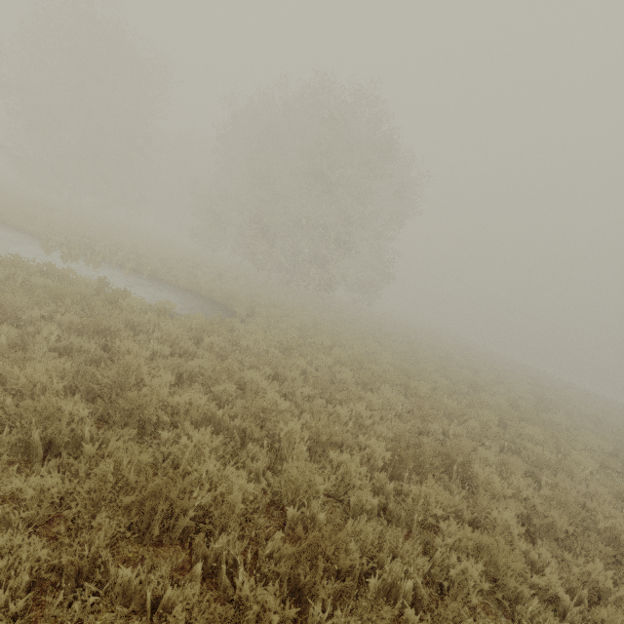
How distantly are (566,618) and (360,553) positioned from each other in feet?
8.50

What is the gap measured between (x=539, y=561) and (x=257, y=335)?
736 centimetres

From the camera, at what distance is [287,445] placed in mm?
4613

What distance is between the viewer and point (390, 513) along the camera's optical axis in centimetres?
452

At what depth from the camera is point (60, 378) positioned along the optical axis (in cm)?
456

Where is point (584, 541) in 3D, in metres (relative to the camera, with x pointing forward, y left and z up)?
(5.29, -4.62, -3.89)

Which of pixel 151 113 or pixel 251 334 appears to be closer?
pixel 251 334

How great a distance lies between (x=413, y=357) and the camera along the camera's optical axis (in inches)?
600

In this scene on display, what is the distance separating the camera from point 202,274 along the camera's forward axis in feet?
59.0

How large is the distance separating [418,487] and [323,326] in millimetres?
10002

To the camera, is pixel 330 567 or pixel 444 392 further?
pixel 444 392

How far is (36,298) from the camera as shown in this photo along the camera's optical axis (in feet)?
22.5

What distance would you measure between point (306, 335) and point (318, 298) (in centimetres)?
1503

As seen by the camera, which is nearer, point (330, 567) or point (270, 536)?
point (330, 567)

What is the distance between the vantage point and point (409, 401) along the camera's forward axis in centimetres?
945

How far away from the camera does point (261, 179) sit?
24.0 metres

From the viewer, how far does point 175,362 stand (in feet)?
19.4

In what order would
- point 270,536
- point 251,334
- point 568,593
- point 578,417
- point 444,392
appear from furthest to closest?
point 578,417 → point 444,392 → point 251,334 → point 568,593 → point 270,536

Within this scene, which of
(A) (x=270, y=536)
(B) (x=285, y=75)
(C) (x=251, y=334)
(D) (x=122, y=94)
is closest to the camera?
(A) (x=270, y=536)

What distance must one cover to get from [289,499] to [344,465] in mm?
933

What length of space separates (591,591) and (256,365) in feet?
22.0
